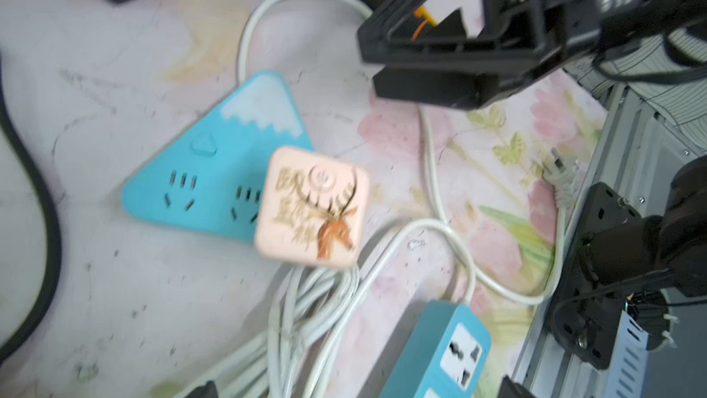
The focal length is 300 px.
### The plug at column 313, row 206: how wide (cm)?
I'd put it at 5.4 cm.

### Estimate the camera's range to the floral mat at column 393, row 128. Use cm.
30.7 cm, roughly.

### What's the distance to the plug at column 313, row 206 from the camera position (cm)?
Looks like 15.5 cm.

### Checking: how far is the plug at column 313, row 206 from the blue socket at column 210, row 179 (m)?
0.092 m or so.

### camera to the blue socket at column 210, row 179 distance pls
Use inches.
That's 7.9 in.

